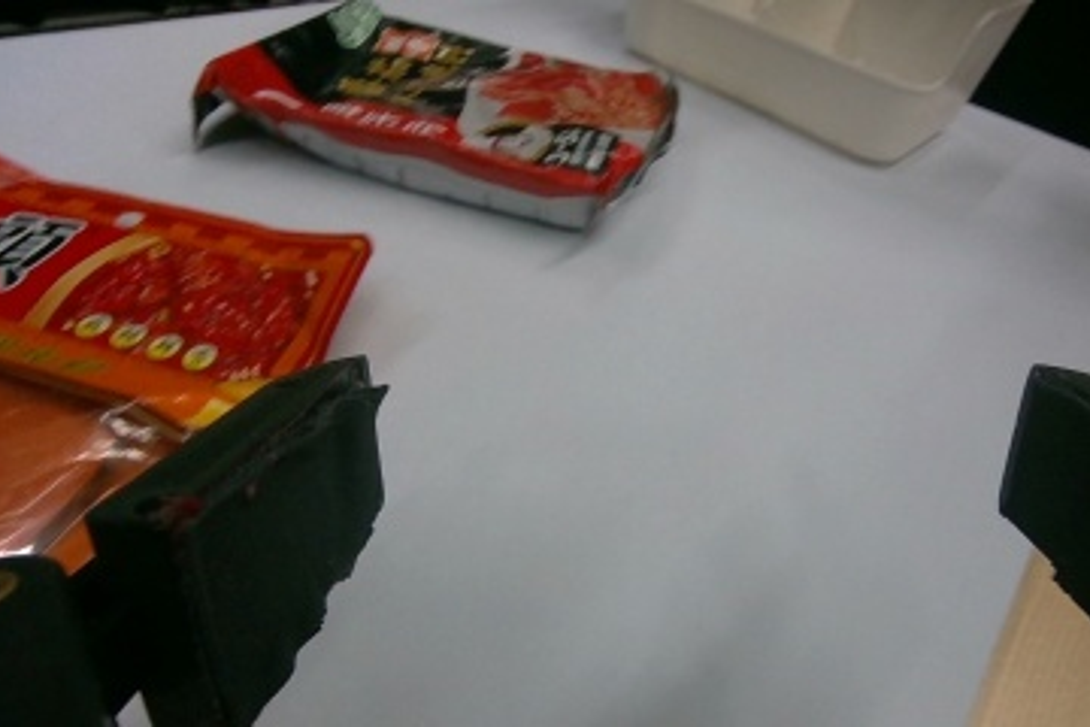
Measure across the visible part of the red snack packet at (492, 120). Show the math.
True span: about 19.2 cm
Endpoints: (221, 56), (654, 159)
Span in pixels = sqrt((654 - 221)^2 + (159 - 56)^2) = 445 px
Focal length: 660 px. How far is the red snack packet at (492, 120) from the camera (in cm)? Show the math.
Distance from the camera = focal length * true span / span in pixels = 660 * 19.2 / 445 = 28.5 cm
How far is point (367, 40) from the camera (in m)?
0.357
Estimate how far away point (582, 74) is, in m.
0.320
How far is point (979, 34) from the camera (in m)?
0.352
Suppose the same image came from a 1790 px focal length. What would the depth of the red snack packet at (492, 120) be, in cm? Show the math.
Distance from the camera = focal length * true span / span in pixels = 1790 * 19.2 / 445 = 77.2 cm
